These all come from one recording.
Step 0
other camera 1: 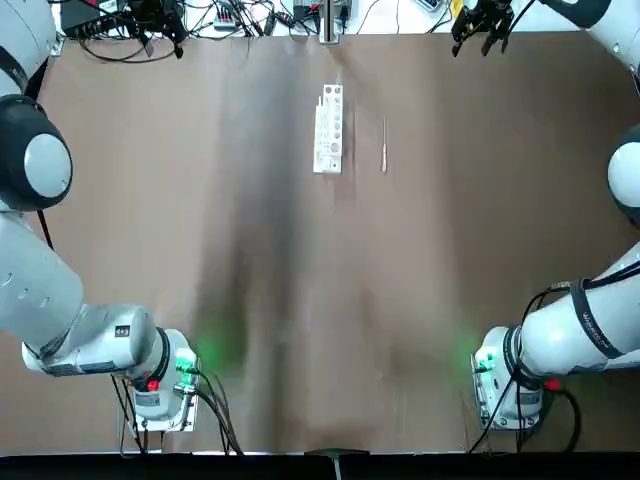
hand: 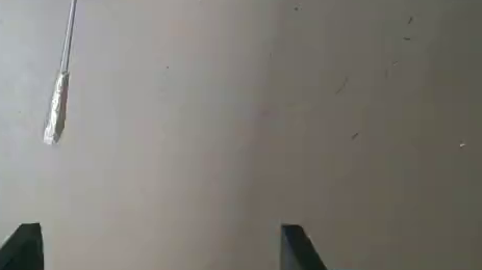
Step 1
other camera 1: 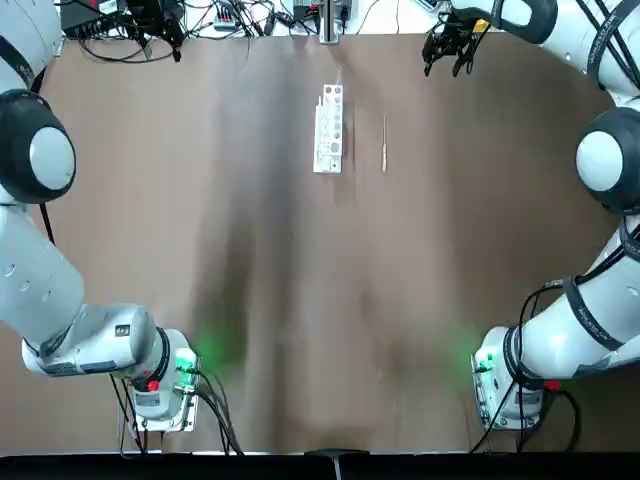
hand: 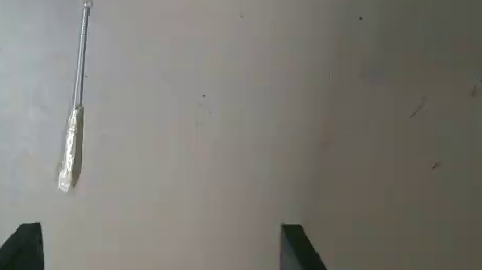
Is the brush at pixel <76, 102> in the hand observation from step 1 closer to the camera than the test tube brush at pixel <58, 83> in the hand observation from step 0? Yes.
